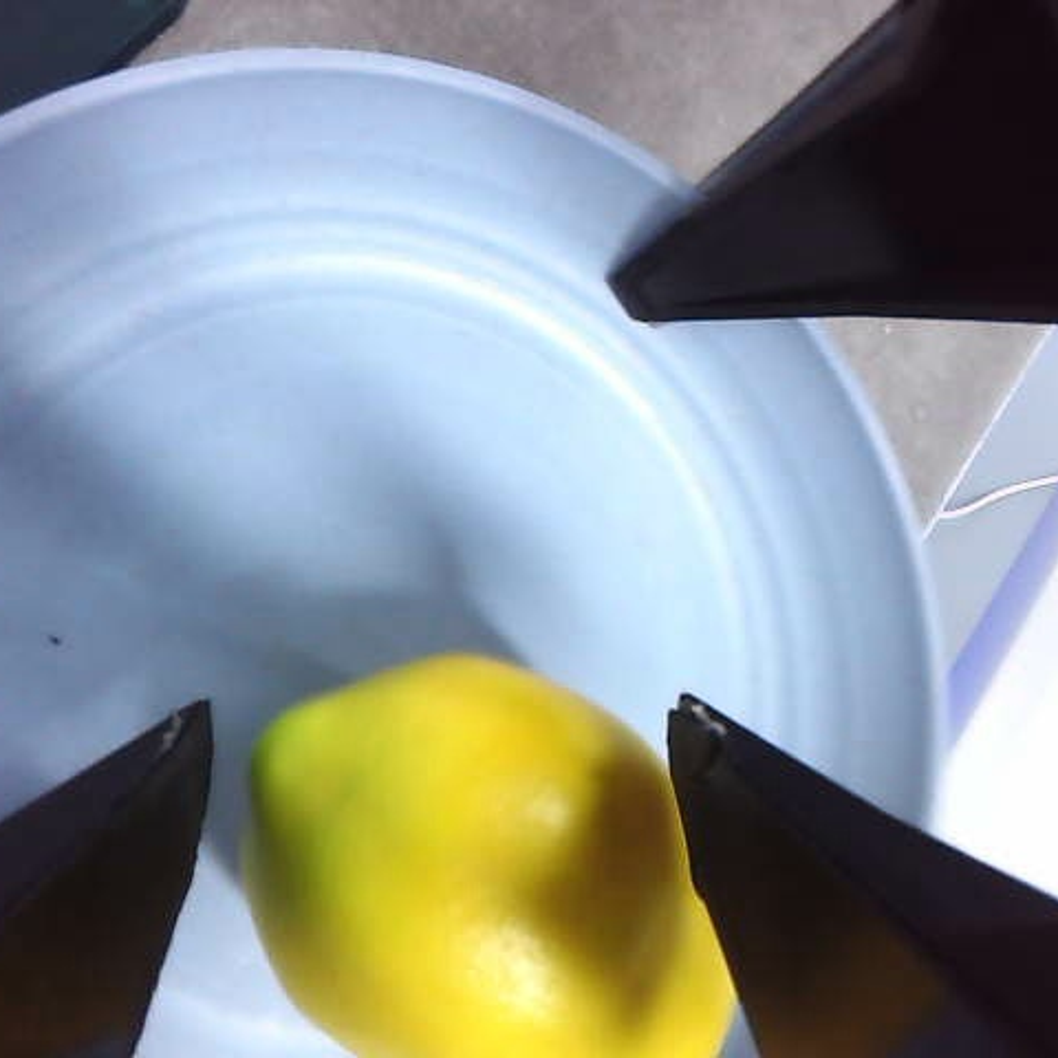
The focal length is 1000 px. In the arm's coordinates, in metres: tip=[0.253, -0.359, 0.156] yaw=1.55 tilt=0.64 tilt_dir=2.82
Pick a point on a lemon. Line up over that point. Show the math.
Lemon: at (483, 871)
Where the gripper would land: (444, 732)
Error right in the picture: about 0.003 m
Error up in the picture: about -0.017 m
Picture right, in the arm's axes = (cos(yaw), sin(yaw)) = (cos(1.55), sin(1.55)) = (0.021, 1.000)
Picture up, in the arm's axes = (-sin(yaw), cos(yaw)) = (-1.000, 0.021)
Move = error right * picture right + error up * picture up = 0.003 * (0.021, 1.000) + (-0.017) * (-1.000, 0.021) = (0.017, 0.003) m
Target = tip + move = (0.253, -0.359) + (0.017, 0.003) = (0.270, -0.356) m
Distance to move = sqrt(0.017^2 + 0.003^2) = 0.017 m
Lined up already (within 0.02 m)? 0.017 < 0.02, so yes
